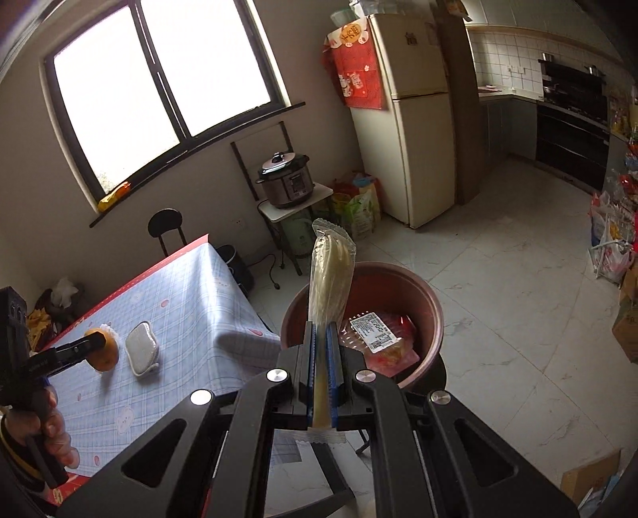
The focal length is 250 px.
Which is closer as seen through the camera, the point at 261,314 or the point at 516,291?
the point at 516,291

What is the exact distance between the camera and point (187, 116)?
3.850 feet

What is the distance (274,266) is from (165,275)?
108.4 centimetres

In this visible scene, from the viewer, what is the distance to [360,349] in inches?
14.45

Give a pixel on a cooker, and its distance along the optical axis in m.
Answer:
[285, 183], 1.194 m

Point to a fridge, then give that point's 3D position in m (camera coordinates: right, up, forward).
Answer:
(410, 152), at (0.512, 0.622, 1.180)

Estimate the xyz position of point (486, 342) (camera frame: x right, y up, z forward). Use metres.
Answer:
(0.755, -0.346, 0.865)

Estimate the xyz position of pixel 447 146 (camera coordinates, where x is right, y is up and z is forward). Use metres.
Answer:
(0.831, 0.755, 1.276)

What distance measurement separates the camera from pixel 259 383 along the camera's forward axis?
7.3cm

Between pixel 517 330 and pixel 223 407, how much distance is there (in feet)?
4.13

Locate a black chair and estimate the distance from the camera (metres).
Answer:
(165, 220), 1.024 metres

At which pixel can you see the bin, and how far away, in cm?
(432, 314), 34.6 cm

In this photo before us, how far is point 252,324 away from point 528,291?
1.34 meters

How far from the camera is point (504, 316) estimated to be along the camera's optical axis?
35.92 inches

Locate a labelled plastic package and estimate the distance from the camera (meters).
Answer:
(374,328), 0.397 meters

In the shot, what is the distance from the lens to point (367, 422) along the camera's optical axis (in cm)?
6.3

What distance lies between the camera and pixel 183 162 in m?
1.20

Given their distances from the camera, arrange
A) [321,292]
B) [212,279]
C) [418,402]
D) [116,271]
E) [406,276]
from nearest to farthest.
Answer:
[418,402] < [321,292] < [406,276] < [212,279] < [116,271]

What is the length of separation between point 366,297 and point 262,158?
1292 mm

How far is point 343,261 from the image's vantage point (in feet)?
0.46

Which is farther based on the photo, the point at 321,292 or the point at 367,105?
the point at 367,105

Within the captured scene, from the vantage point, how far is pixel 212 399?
63mm

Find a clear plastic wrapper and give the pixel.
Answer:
(328, 275)
